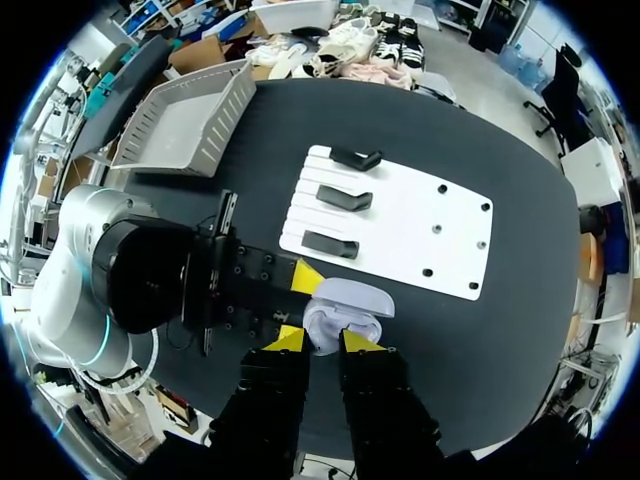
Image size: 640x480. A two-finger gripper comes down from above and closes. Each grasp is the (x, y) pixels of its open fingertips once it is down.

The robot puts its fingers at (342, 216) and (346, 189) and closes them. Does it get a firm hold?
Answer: Yes

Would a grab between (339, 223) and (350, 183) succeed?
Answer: Yes

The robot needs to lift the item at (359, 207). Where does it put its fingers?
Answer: [[339, 218], [347, 188]]

